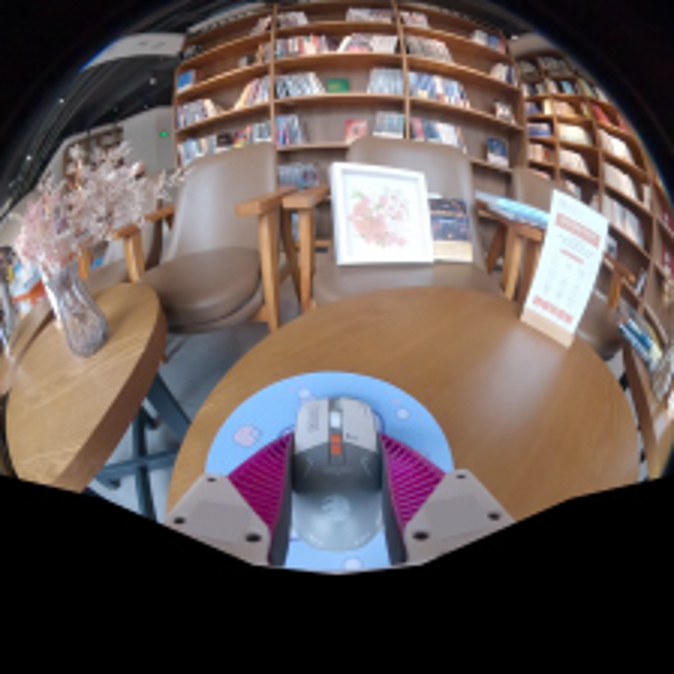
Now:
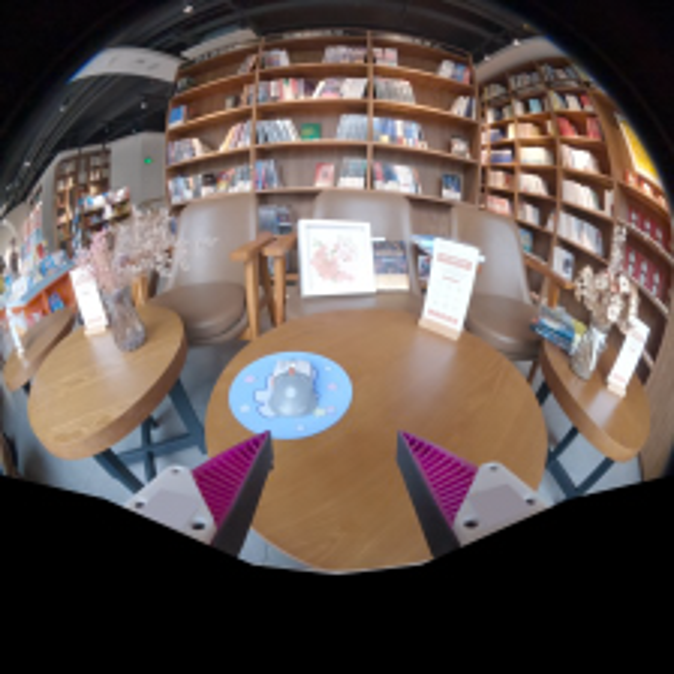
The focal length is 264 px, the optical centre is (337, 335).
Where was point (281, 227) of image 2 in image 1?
[307, 186]
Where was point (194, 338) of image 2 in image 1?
[190, 323]
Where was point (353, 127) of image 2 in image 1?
[386, 83]
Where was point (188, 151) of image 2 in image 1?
[199, 113]
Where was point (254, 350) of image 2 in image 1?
[263, 364]
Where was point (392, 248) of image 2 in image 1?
[451, 207]
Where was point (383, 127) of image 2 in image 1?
[420, 83]
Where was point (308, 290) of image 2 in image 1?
[346, 255]
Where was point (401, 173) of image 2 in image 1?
[443, 131]
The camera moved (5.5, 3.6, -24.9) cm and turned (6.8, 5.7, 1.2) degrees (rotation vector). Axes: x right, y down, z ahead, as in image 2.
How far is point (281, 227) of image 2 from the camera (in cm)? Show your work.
In image 1: (307, 186)
Lens distortion: too large to triangulate
Estimated depth ≈ 194.1 cm
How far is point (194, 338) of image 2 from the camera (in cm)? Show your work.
In image 1: (190, 323)
Lens distortion: too large to triangulate
Estimated depth ≈ 79.4 cm
